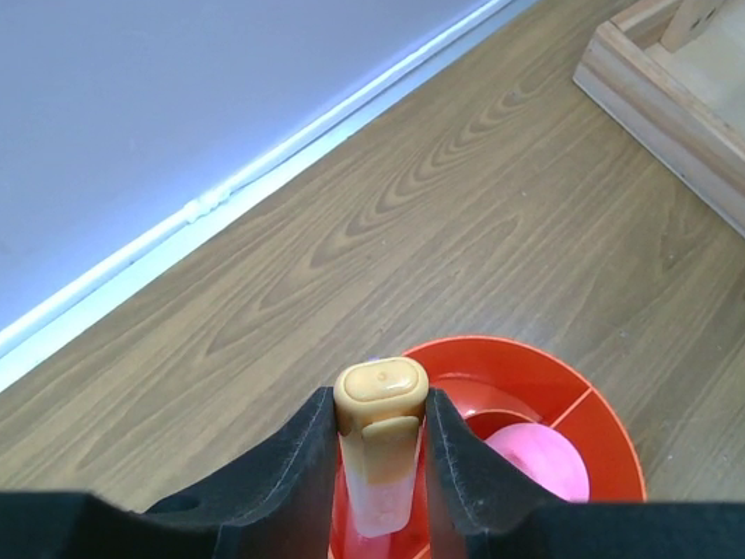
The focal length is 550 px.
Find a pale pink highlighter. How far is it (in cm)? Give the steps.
Pixel: (539, 451)
Opposite edges: (505, 426), (588, 488)
Span in the image = sqrt((588 - 505)**2 + (488 - 426)**2) = 104 px
True span ~ 3.6 cm
Distance from the camera = focal length * true span / span in the image = 550 * 3.6 / 104 = 19.0 cm
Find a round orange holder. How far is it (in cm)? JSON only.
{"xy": [500, 381], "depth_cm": 29.2}
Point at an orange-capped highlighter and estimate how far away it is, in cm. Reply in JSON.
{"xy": [378, 395], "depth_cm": 13.2}
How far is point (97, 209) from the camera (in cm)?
34.2
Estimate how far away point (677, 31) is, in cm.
47.0
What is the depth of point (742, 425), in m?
0.370
